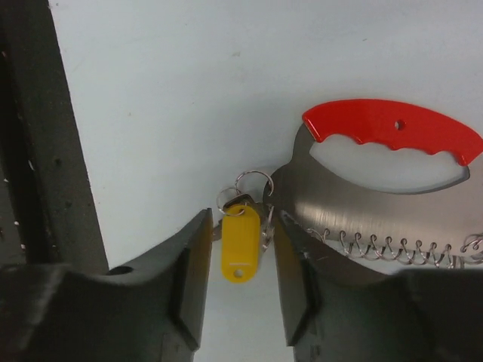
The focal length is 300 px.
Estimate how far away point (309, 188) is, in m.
0.18
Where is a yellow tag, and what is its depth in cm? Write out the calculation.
Pixel: (240, 230)
Edge pixels: (240, 282), (241, 205)
Apparent span = √((241 - 240)² + (282 - 205)²) = 77 px
Real span ≈ 4.2 cm
Distance = focal length · real span / apparent span = 300 · 4.2 / 77 = 16.4 cm
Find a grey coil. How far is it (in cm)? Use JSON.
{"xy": [352, 249], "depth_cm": 18.7}
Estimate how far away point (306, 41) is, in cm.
17.3
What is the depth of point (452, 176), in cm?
18.9
